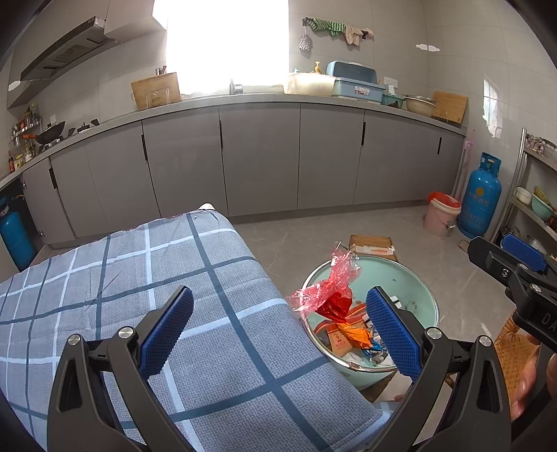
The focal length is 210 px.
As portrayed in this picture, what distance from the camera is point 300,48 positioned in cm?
119.9

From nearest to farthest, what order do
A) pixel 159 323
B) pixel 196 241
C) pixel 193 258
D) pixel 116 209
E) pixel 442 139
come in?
pixel 159 323 → pixel 193 258 → pixel 196 241 → pixel 116 209 → pixel 442 139

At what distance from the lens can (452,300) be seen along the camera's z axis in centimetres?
78.0

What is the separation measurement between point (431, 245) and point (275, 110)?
49.92 inches

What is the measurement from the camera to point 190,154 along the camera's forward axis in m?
1.016

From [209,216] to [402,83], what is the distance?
2151mm

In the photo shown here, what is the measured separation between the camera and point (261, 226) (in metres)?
1.333

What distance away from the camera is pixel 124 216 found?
1090 mm

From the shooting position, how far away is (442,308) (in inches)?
29.75

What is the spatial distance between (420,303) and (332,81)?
3.861ft

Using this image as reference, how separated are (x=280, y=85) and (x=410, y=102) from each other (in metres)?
1.019

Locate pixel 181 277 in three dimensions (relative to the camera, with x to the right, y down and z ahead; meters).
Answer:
(-0.154, 0.077, 0.311)

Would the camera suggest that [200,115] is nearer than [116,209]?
Yes

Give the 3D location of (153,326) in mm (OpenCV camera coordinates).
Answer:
(-52, 40, 70)

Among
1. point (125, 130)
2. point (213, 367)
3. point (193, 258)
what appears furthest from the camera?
point (125, 130)

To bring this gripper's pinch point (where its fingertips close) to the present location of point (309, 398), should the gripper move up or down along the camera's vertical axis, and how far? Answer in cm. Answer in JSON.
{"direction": "down", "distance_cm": 13.6}

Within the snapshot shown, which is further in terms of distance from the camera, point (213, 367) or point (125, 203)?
point (125, 203)

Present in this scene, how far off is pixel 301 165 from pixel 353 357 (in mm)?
1066

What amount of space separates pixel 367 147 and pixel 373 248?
693mm

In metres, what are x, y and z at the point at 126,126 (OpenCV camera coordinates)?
(-0.806, -0.540, 0.831)

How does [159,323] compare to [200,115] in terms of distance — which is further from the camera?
[200,115]

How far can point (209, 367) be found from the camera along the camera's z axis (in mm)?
195

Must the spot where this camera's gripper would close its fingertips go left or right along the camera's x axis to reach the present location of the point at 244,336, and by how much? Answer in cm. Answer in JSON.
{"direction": "left", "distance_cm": 4.1}

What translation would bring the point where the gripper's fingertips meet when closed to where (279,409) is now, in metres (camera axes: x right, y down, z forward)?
(0.001, 0.144, 0.025)

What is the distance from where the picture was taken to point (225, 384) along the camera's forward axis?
178 mm

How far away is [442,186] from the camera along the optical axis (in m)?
1.513

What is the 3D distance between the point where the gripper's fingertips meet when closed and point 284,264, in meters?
0.946
